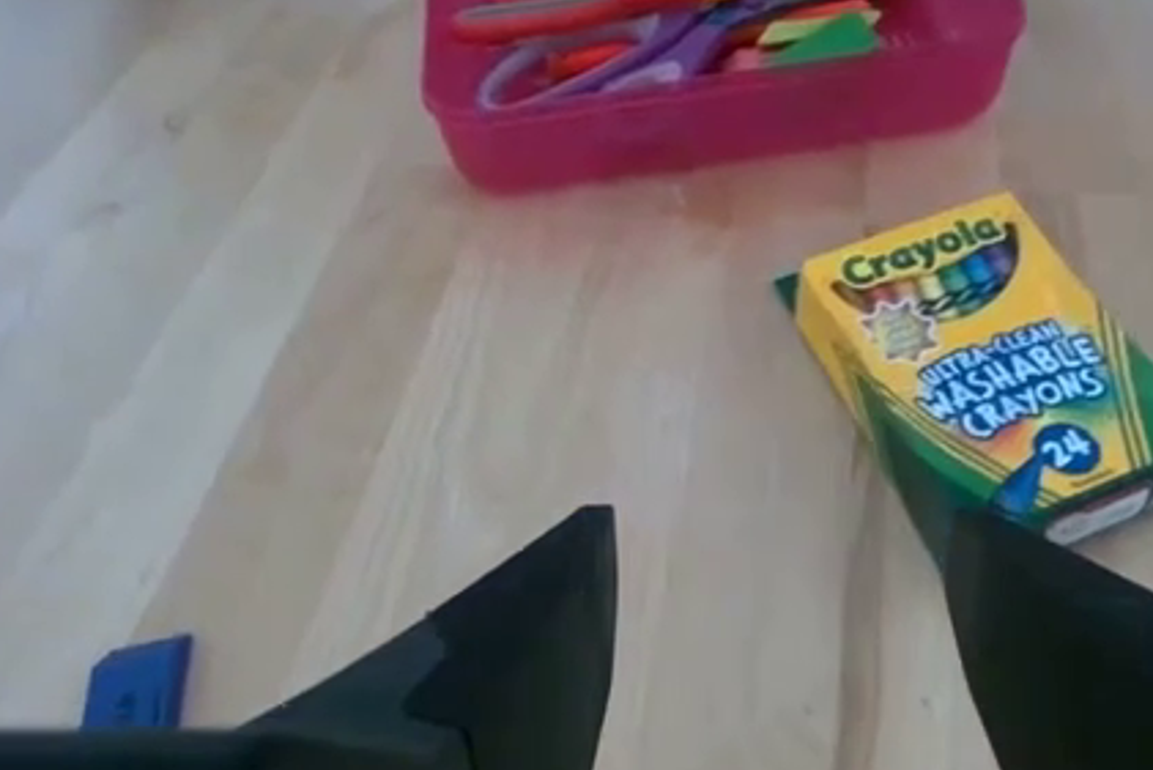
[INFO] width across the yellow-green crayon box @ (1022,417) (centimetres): 7.4
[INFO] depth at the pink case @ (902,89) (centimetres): 31.2
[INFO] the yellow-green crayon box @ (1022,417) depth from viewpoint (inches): 9.0
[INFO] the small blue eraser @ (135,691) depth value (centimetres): 21.9
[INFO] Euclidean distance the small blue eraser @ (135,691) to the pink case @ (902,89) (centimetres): 29.4
